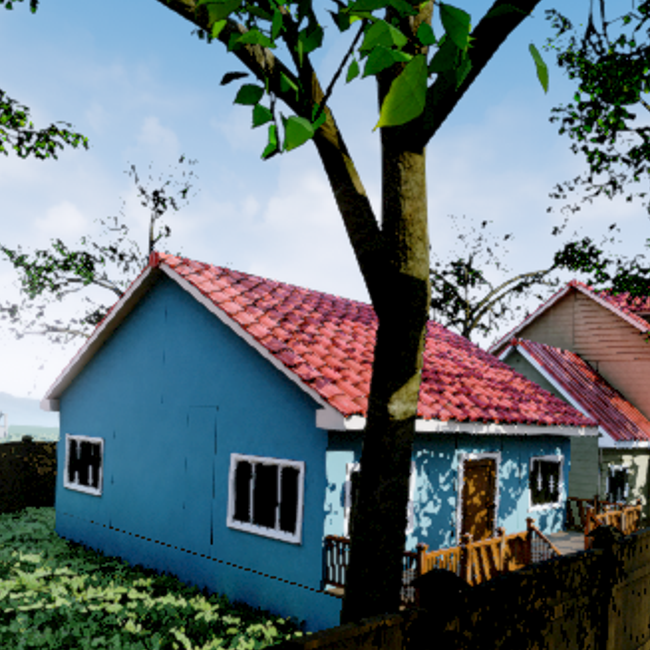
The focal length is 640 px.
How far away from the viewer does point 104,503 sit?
15.1m

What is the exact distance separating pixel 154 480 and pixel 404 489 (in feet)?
31.3

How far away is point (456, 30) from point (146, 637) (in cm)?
1092

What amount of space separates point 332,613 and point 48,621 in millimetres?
4766

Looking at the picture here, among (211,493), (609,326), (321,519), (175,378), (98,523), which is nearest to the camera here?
(321,519)

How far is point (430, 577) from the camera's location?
4.42 meters

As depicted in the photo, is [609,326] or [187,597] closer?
[187,597]

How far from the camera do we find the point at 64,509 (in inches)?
649

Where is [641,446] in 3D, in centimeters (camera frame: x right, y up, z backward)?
(1068, -418, -2097)

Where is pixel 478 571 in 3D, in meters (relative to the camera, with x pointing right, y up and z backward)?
(2.53, -4.10, -9.99)

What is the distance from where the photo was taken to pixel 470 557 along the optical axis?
9.78 m

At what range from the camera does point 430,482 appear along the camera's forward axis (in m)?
12.4

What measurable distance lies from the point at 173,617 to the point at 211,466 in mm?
3012

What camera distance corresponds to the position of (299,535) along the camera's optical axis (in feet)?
34.4

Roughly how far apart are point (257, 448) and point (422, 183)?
696 centimetres

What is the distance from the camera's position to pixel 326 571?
10089 mm

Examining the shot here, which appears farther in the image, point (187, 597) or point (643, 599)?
point (187, 597)

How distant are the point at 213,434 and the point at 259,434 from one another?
54.3 inches

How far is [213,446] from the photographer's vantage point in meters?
12.4

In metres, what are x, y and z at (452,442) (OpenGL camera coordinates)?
(2.67, -2.52, -13.10)

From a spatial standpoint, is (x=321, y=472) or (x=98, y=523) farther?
(x=98, y=523)

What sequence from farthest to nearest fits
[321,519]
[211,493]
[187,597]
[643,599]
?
[211,493] → [187,597] → [321,519] → [643,599]

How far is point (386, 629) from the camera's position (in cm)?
397
